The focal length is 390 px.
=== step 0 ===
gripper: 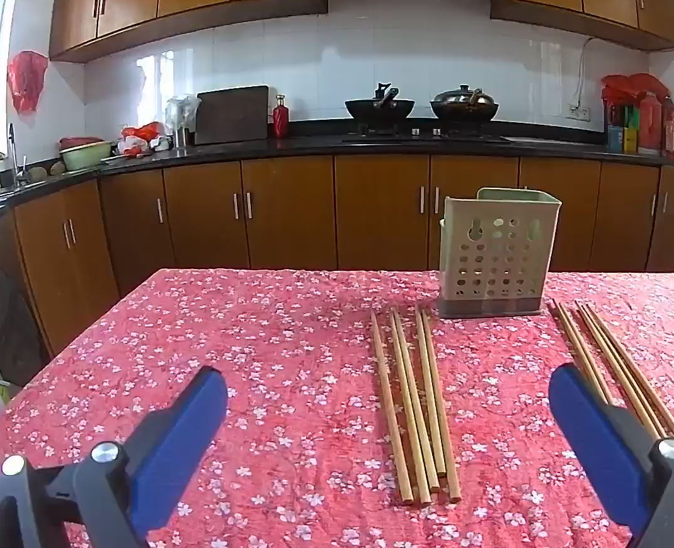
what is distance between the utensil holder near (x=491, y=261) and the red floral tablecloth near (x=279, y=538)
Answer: 13.9 inches
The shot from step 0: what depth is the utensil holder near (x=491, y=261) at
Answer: 16.3 inches
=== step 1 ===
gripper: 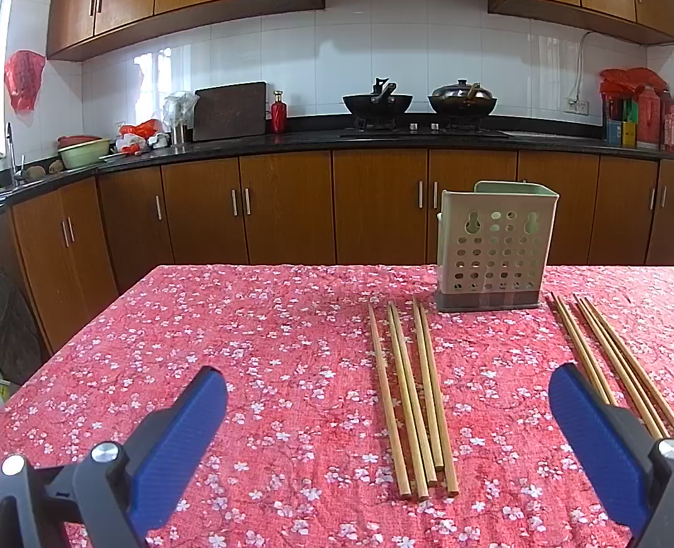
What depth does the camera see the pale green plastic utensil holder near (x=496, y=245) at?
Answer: 16.1 inches
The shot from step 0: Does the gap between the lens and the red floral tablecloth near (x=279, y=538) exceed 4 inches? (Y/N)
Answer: Y
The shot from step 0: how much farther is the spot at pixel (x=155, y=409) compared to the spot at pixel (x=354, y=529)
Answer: 4.3 inches
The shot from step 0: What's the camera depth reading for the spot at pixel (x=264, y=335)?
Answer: 17.0 inches
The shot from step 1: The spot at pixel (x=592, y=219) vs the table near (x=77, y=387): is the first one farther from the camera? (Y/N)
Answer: Y
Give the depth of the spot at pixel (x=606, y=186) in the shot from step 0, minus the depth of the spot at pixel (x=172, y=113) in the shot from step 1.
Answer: -18.6 inches
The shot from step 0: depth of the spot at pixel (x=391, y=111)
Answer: 61.6 inches
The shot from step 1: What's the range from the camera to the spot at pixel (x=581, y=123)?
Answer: 71.9 inches
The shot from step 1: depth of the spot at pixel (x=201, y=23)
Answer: 69.0 inches
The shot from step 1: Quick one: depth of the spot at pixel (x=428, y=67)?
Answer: 71.6 inches
